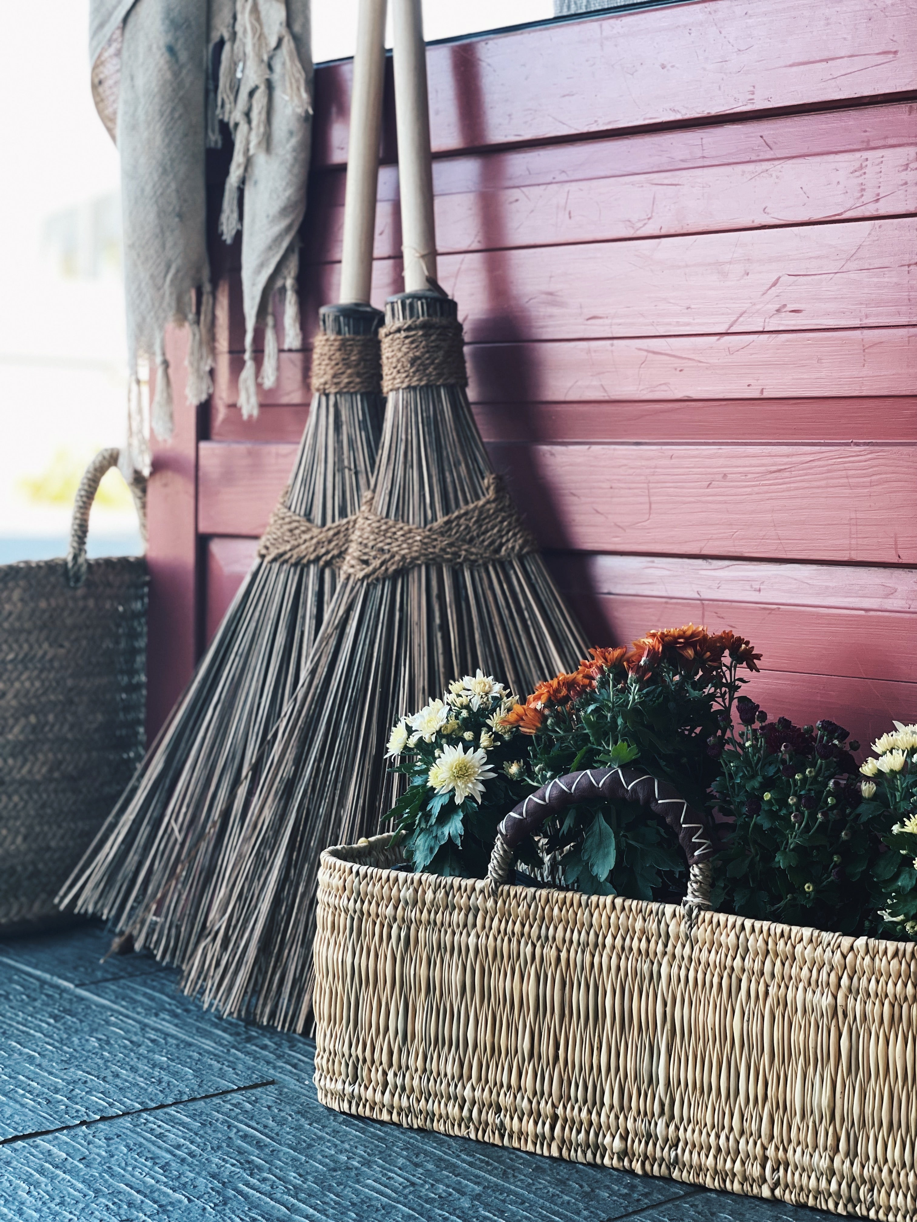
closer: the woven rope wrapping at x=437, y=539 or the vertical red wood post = woven rope wrapping
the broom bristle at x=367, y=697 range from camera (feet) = 5.0
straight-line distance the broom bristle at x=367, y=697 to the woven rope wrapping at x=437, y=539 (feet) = 0.4
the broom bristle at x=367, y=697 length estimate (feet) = 1.9
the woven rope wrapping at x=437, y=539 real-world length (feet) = 0.5
